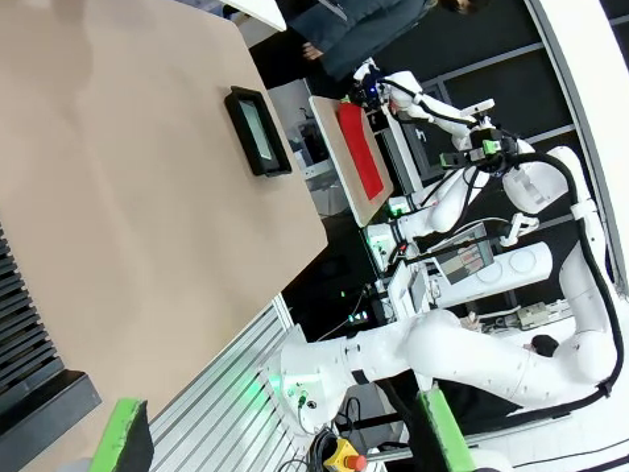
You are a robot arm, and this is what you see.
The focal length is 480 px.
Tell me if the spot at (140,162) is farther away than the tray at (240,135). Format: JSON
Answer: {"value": false}
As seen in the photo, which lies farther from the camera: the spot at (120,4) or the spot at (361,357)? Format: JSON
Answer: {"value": "spot at (361,357)"}
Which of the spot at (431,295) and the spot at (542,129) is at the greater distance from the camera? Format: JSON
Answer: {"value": "spot at (542,129)"}
